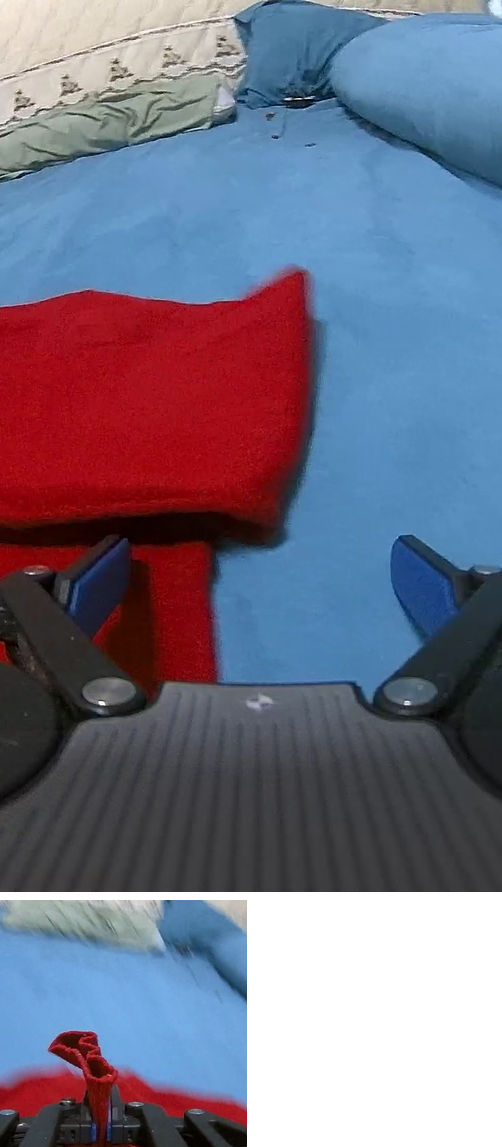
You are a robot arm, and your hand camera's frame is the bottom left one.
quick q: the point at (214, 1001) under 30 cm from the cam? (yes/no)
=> No
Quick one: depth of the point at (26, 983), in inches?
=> Around 19.9 in.
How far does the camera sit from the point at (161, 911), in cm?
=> 131.4 cm.
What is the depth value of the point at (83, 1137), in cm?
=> Roughly 10.2 cm from the viewpoint.
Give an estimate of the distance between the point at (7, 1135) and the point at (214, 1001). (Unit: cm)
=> 69.1 cm
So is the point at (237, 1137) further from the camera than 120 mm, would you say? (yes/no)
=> No
